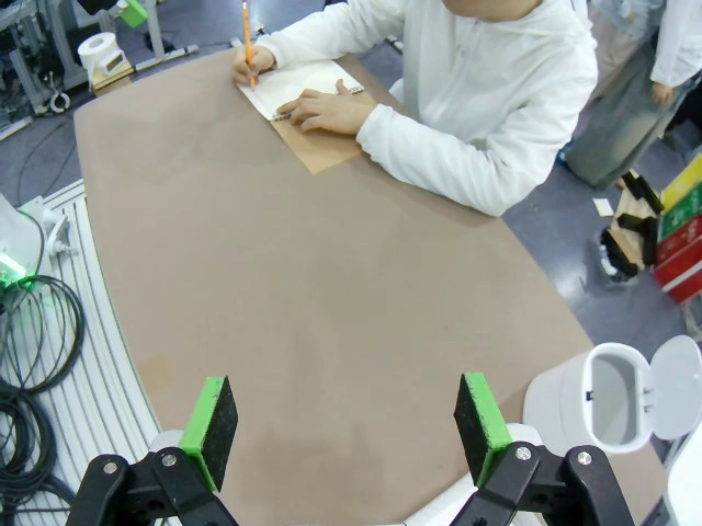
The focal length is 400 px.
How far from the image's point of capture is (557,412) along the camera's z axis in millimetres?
409

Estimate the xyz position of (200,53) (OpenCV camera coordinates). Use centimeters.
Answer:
(-92.6, -136.3, 206.3)

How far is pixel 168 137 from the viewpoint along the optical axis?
2.034ft

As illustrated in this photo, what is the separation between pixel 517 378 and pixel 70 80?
8.183 feet

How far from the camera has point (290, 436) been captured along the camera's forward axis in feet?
1.46

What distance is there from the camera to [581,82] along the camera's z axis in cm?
50.3

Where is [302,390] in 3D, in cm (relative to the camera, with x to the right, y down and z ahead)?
(-6.0, 14.1, 47.2)

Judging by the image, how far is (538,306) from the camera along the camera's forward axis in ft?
1.87

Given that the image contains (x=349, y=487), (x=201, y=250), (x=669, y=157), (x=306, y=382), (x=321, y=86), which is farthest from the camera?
(x=669, y=157)

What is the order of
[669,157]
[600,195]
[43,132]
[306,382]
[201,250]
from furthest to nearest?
[669,157] > [600,195] > [43,132] > [201,250] > [306,382]

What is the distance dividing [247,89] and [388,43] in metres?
1.95

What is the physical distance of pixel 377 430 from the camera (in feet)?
1.51

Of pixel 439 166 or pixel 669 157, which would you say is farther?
pixel 669 157

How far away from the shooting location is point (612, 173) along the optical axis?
1.84 m

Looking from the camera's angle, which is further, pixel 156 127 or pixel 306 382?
pixel 156 127

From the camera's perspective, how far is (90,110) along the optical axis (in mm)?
634

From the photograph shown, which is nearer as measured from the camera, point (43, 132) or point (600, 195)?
point (43, 132)

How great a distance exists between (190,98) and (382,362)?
1.952 feet

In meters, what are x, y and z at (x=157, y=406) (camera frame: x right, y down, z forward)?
(-0.239, 0.162, 0.435)

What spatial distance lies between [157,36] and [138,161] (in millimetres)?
1919

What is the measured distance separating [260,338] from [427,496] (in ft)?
0.95

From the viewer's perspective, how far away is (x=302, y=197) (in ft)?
1.96

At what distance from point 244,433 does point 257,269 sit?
21.9 centimetres
